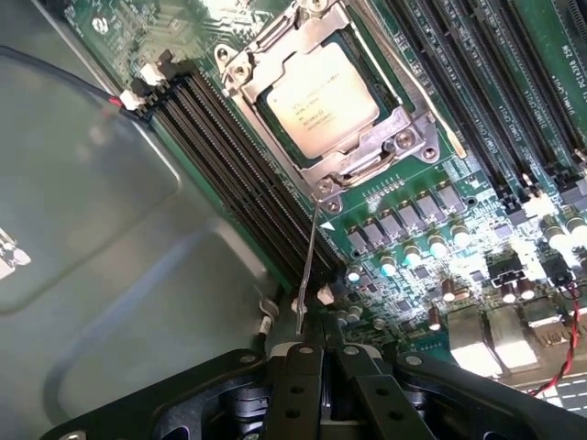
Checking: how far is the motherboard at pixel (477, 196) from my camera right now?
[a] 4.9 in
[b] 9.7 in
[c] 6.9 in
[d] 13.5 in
c
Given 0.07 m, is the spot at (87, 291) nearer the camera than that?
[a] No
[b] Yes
a
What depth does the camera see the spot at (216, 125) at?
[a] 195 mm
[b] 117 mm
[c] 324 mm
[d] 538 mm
a
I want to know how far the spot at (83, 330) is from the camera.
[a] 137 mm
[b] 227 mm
a
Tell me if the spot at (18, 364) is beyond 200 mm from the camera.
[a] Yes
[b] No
b
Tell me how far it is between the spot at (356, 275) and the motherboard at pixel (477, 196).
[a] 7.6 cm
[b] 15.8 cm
a
